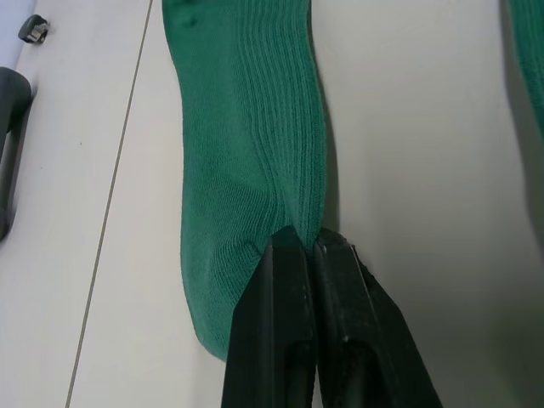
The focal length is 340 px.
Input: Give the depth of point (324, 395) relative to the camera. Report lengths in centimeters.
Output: 6.4 cm
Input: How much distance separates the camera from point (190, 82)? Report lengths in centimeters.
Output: 14.9 cm
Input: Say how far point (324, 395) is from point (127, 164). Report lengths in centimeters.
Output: 18.3 cm
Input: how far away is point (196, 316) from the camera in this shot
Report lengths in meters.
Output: 0.109 m
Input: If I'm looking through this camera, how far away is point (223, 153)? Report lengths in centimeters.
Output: 12.2 cm
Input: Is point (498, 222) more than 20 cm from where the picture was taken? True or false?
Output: False
